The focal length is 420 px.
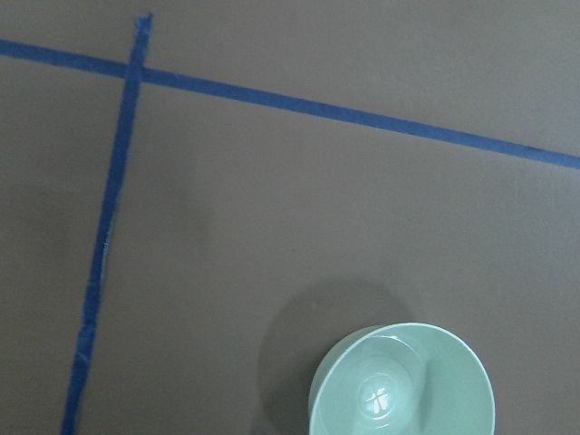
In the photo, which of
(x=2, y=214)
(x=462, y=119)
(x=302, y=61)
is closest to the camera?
(x=2, y=214)

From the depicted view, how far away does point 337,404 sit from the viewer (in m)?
0.280

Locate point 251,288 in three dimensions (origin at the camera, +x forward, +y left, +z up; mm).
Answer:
(277, 26, -45)

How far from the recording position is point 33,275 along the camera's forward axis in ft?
0.819

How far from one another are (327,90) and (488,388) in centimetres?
22.0

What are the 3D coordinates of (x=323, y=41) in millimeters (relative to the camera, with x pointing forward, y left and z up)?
(294, -23, 125)

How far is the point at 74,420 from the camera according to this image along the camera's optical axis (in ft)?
0.824

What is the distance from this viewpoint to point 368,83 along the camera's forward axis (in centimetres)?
30.0

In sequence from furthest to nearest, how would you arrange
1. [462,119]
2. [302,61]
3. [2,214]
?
1. [462,119]
2. [302,61]
3. [2,214]

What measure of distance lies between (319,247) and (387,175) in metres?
0.072

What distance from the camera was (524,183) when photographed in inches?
12.77

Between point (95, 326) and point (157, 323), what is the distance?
3.6 cm

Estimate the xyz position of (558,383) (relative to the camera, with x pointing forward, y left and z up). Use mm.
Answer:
(323, -207, -126)

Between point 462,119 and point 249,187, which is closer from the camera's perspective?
point 249,187

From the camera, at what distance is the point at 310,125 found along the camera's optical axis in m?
0.290

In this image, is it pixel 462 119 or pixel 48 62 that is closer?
pixel 48 62

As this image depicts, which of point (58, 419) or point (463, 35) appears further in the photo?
point (463, 35)

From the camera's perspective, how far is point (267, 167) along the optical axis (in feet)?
0.926

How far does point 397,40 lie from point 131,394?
29.9cm

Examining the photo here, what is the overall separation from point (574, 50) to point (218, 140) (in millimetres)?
296

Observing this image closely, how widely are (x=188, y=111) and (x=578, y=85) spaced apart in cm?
30.8

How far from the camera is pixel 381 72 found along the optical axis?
0.302 m

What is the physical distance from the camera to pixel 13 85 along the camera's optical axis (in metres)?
0.251
